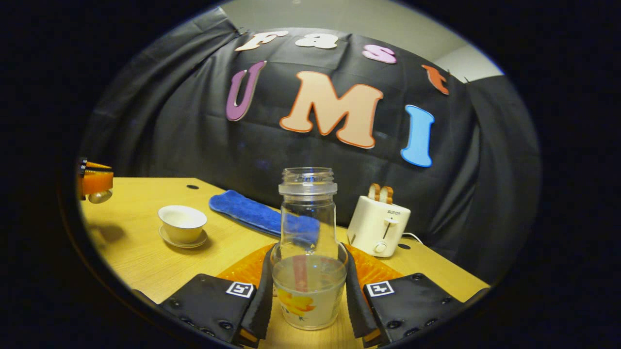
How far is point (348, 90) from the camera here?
0.532 metres

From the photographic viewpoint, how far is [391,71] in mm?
513

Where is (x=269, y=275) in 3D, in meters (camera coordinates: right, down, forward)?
(-0.030, 0.079, 0.088)

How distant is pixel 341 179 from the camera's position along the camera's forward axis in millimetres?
570

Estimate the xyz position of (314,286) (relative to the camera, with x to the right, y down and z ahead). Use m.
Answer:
(0.002, 0.086, 0.084)

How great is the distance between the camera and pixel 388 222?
335mm

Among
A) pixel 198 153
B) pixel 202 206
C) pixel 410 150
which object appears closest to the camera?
pixel 202 206

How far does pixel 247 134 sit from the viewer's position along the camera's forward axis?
58.2 cm

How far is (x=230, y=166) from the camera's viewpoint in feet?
1.992

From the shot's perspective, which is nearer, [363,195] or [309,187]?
[309,187]

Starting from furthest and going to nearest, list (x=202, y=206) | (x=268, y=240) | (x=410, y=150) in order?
(x=410, y=150)
(x=202, y=206)
(x=268, y=240)

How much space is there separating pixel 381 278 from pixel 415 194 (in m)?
0.598

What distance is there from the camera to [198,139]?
0.612 m

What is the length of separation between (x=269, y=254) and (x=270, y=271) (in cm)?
2.1

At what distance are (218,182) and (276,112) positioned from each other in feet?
1.455

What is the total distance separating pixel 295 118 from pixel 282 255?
562 mm

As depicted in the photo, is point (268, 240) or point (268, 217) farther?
point (268, 217)

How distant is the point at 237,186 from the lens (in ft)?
2.024

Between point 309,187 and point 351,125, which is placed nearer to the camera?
point 309,187

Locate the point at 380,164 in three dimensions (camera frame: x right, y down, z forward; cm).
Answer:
(26.4, -6.1, 54.9)

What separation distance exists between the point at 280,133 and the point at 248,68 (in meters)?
0.427

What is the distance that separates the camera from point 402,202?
1.793ft

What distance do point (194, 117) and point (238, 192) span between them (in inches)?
21.67
